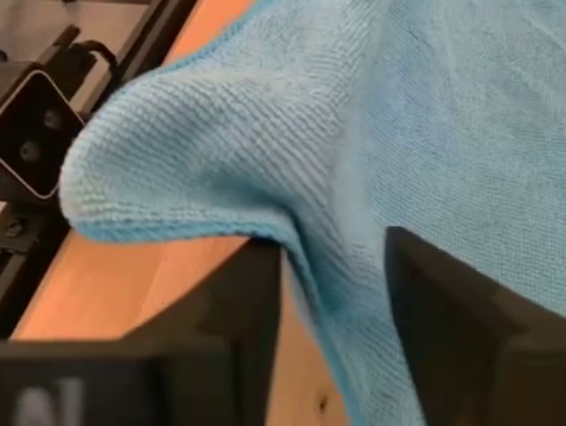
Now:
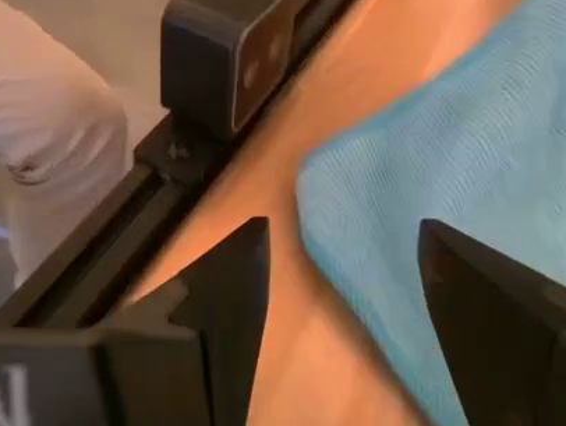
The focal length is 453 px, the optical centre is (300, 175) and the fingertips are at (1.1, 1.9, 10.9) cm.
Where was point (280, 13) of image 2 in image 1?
[39, 93]
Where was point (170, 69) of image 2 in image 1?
out of view
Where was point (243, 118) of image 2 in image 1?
[51, 187]
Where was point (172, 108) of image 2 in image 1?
[7, 200]
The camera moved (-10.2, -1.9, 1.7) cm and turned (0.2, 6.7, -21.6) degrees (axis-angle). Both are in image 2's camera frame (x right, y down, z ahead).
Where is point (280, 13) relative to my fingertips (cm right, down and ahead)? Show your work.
In image 1: (39, 93)
Lens distortion: small
Corrected for the turn = (39, 93) rotated by (-0.2, -6.7, 21.6) degrees = (18, -19)
Parallax in x = 18 - 280 = -262 px
Pixels from centre = 18 - 300 = -282 px
Depth = (focal length * move right - pixels from centre * move ahead) / parallax = (453 * (-10.2) - (-282) * 1.7) / (-262) = (-4620.6 - (-479.4)) / (-262) = -4141.2 / (-262) = 15.8 cm
Right of the camera = (x - centre x) * depth / focal length = (280 - 300) * 15.8 / 453 = -0.7 cm
Down from the camera = (y - centre y) * depth / focal length = (13 - 175) * 15.8 / 453 = -5.7 cm
From the fingertips = (right, down, depth) - fingertips = (-0.7, -5.7, 15.8) - (1.1, 1.9, 10.9) = (-1.8, -7.6, 4.9) cm
If I closed now, would that point be between the fingertips? no
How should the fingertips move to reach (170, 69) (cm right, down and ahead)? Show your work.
In image 1: out of view, so can't triangulate
Depth by eye ~ 14.3 cm
Right of the camera = (x - centre x) * depth / focal length = (170 - 300) * 14.3 / 453 = -4.1 cm
Down from the camera = (y - centre y) * depth / focal length = (69 - 175) * 14.3 / 453 = -3.3 cm
From the fingertips = (right, down, depth) - fingertips = (-4.1, -3.3, 14.3) - (1.1, 1.9, 10.9) = (-5.2, -5.2, 3.4) cm
If I closed now, would that point be between the fingertips? no
